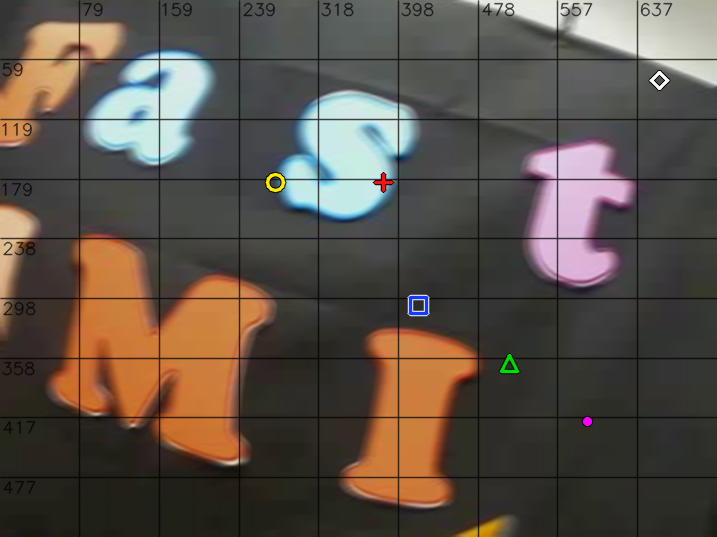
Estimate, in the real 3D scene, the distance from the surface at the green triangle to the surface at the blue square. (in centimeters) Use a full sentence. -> In the real scene, the surface at the green triangle and the surface at the blue square are separated by 18.3 cm, point to point.
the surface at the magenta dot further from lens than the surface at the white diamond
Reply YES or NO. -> NO.
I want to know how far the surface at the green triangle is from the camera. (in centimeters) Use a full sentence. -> The surface at the green triangle has a depth from the camera of 91.7 cm.
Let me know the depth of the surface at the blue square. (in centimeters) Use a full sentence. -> The camera sees the surface at the blue square at a depth of 95.0 cm.
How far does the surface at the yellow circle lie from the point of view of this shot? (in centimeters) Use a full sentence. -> The surface at the yellow circle is at a depth of 103.5 cm.
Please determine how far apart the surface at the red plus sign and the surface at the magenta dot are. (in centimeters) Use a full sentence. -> The surface at the magenta dot lies at a distance from the surface at the red plus sign of about 58.1 cm.
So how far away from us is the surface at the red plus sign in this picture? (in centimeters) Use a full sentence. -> Seen from the camera, the surface at the red plus sign lies at a depth of 102.7 cm.
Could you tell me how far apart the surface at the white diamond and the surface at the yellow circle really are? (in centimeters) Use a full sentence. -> distance from the surface at the white diamond to the surface at the yellow circle is roughly 86.6 cm
